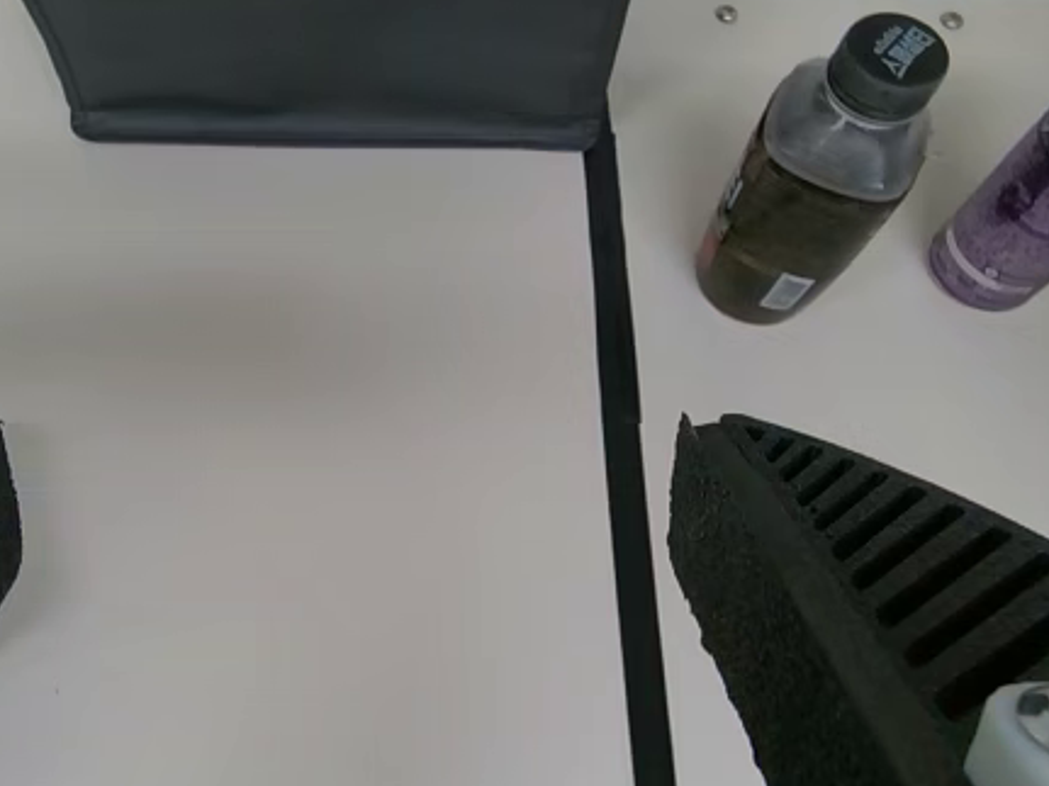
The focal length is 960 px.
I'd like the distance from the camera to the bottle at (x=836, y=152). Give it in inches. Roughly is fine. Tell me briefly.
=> From the lens, the bottle at (x=836, y=152) is about 15 in away.
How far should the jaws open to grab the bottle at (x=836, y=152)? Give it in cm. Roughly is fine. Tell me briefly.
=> The real width of the bottle at (x=836, y=152) is roughly 6 cm.
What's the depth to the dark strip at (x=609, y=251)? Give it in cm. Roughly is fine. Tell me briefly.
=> In camera coordinates, the dark strip at (x=609, y=251) has a depth of 52 cm.
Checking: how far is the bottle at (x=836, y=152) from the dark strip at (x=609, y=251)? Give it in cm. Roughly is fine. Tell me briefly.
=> The distance from the bottle at (x=836, y=152) to the dark strip at (x=609, y=251) is 15 cm.
